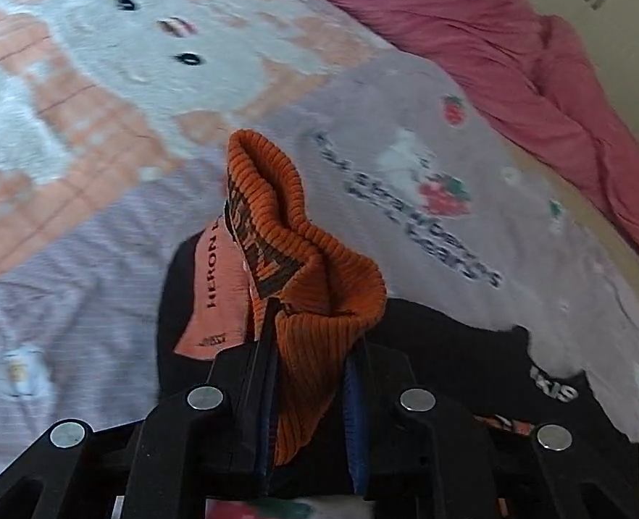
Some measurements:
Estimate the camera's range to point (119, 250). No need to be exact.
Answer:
26 cm
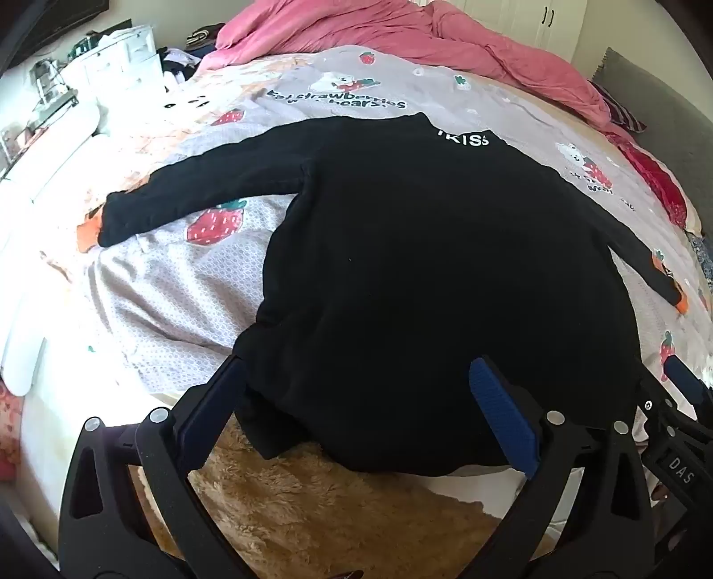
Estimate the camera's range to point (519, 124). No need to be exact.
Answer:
47 cm
